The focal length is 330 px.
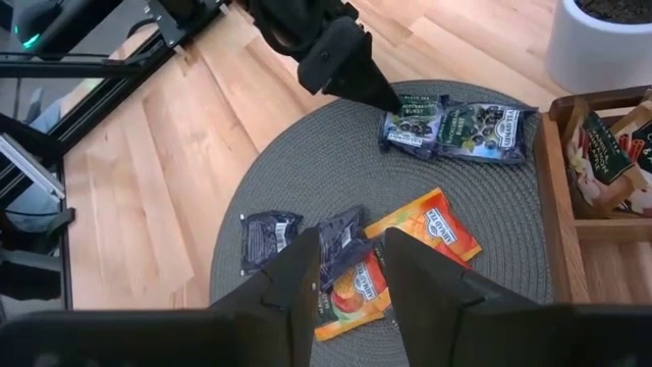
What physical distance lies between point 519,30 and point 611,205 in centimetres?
21.1

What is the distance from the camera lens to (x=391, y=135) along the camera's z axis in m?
0.319

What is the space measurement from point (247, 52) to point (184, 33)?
0.147m

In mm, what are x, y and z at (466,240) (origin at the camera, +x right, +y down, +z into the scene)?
(115, 44, 264)

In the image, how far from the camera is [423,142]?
0.306m

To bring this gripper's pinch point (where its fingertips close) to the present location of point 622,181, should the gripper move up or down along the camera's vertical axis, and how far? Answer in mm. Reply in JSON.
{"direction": "up", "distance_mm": 21}

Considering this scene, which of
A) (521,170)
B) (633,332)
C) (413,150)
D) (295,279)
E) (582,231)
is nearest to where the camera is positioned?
(633,332)

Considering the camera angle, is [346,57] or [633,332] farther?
[346,57]

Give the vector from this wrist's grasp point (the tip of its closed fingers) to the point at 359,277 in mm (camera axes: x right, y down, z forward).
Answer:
(20, 61, 174)

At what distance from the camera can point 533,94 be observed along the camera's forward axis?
0.963 ft

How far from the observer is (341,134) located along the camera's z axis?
365 mm

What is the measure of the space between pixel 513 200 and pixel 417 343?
227 millimetres

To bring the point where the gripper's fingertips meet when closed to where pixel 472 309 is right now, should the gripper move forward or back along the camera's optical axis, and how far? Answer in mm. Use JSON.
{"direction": "back", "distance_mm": 51}

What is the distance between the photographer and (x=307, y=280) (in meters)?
0.074

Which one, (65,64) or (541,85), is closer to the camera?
(541,85)

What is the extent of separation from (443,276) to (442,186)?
0.783 feet

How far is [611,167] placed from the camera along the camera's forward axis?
19.1cm

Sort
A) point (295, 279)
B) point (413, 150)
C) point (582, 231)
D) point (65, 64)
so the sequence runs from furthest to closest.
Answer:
point (65, 64) → point (413, 150) → point (582, 231) → point (295, 279)

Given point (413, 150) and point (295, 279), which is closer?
point (295, 279)

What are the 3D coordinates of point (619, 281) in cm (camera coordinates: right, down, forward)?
(19.5, 6.3, 21.5)

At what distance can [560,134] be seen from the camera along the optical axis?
0.755 feet

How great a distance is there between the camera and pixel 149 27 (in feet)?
2.221

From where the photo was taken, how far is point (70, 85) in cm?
70.4

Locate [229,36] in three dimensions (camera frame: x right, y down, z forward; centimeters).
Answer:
(-15.4, -24.5, 54.0)

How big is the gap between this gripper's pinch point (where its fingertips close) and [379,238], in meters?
0.192

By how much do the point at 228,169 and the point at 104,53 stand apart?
557 mm

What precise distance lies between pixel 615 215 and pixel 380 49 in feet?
0.939
